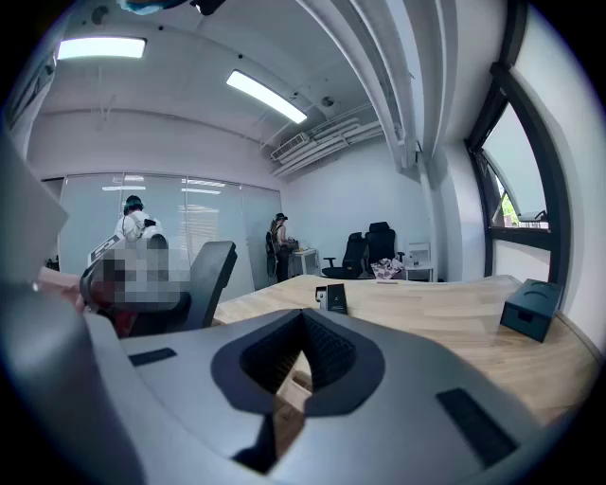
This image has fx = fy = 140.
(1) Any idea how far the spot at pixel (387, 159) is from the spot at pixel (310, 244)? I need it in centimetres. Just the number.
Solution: 241
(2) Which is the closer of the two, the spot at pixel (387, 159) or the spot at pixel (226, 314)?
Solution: spot at pixel (226, 314)
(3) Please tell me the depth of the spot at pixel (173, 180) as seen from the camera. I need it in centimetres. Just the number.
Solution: 193
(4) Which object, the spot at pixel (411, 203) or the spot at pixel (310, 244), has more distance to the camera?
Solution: spot at pixel (310, 244)
